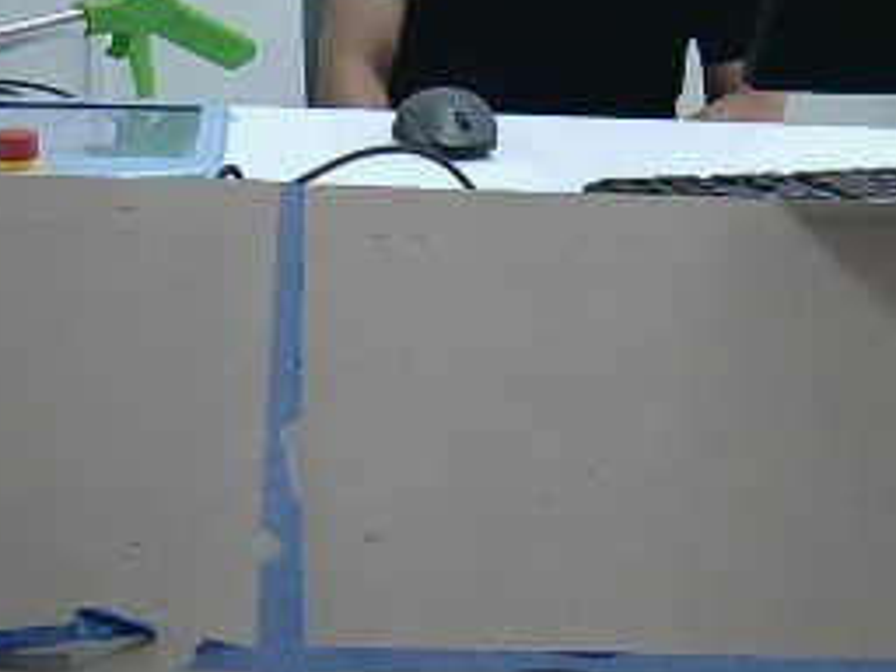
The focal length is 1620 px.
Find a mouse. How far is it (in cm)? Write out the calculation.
Pixel: (449, 124)
Edge pixels: (393, 124), (495, 124)
Size in pixels = 495 - 393 = 102 px
True size ~ 7.8 cm
Distance = focal length * true size / size in pixels = 1620 * 7.8 / 102 = 123.9 cm
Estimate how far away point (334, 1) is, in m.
1.681
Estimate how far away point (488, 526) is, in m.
0.392
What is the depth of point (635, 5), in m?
1.653
